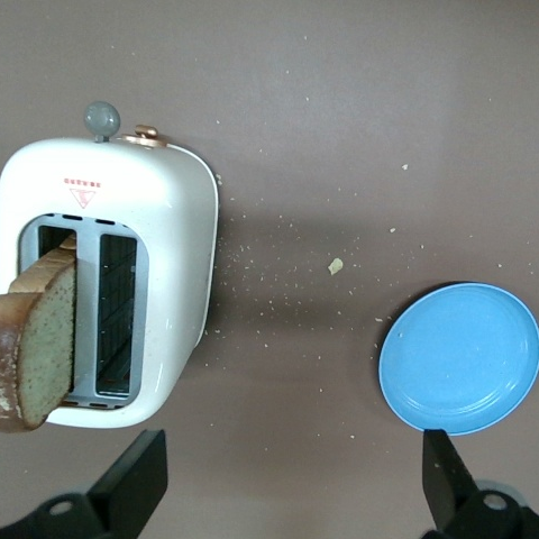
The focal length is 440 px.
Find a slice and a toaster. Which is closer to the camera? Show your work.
Slice: pixel (26, 339), depth: about 25.4 cm
Toaster: pixel (134, 195), depth: about 29.7 cm
Comparison: 25.4 < 29.7
Answer: slice
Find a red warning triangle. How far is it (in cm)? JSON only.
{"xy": [84, 195], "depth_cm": 29.3}
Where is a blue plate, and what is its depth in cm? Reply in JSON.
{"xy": [460, 354], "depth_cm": 52.9}
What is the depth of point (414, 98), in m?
0.451
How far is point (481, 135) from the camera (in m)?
0.467
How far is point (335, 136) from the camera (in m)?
0.454
